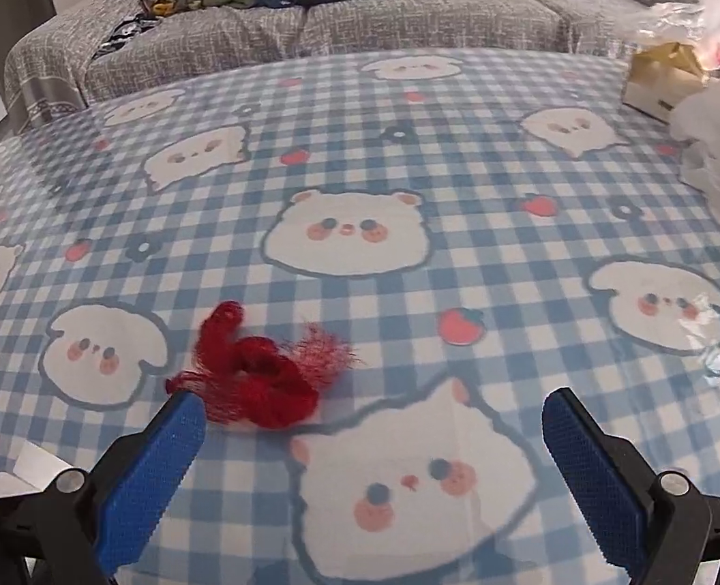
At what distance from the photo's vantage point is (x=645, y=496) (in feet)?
0.194

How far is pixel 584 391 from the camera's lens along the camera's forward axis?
0.177m

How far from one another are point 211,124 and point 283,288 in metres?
0.238

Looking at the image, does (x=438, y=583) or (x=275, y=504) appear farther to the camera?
(x=275, y=504)

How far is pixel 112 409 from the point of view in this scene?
190 millimetres

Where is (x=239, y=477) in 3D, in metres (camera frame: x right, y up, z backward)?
(-0.053, -0.081, -0.167)

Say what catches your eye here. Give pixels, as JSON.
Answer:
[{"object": "red mesh netting", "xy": [259, 380]}]

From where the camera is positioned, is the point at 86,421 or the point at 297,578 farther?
the point at 86,421

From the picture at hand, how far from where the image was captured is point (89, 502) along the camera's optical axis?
60 mm

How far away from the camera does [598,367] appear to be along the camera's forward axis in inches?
7.23

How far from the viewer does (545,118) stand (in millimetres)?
337

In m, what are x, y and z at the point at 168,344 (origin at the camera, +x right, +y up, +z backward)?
(-0.105, -0.029, -0.214)

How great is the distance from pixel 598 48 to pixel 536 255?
98.7 cm

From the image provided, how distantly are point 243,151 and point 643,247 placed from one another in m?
0.316

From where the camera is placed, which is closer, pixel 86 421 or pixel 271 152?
pixel 86 421

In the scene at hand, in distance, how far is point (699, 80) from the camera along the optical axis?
27.8cm

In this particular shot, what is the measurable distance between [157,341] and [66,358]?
2.73 inches

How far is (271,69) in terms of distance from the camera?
0.453m
